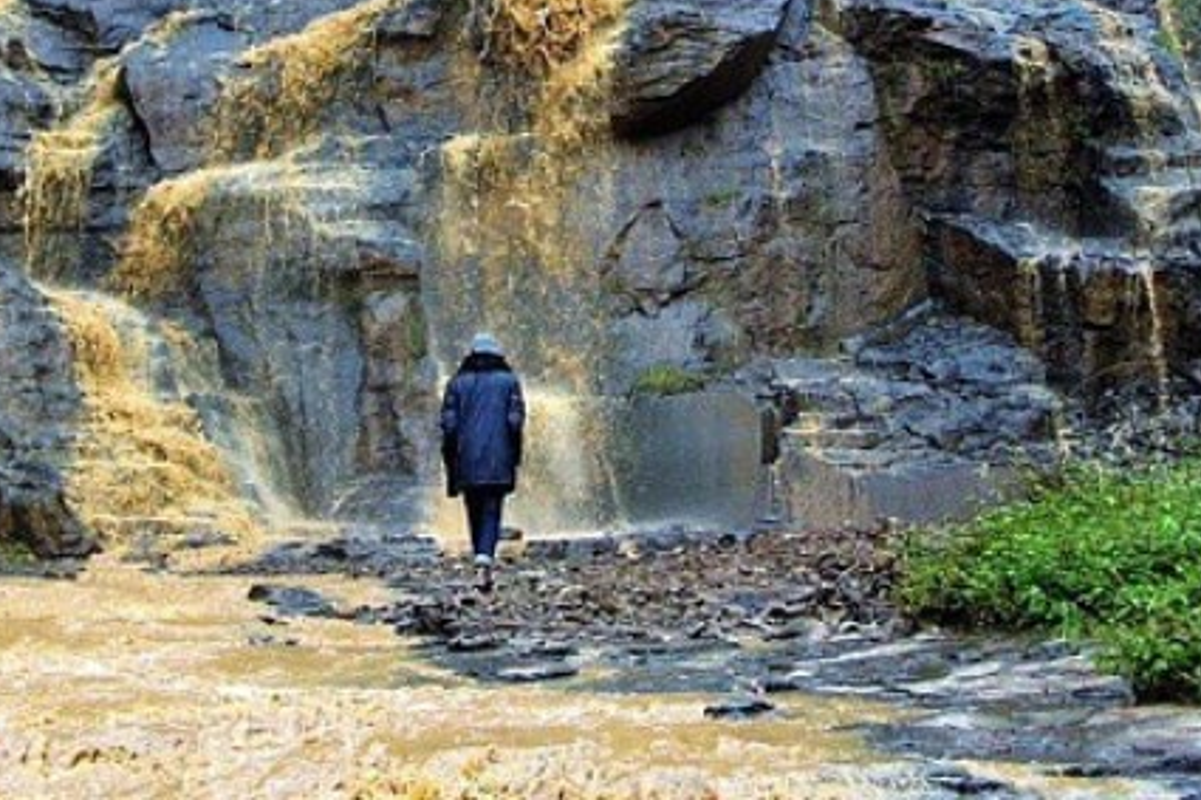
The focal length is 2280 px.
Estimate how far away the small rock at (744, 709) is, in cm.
823.4
